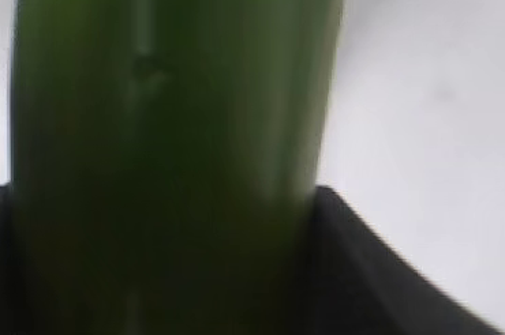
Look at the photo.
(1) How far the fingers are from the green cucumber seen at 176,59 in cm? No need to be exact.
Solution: around 5 cm
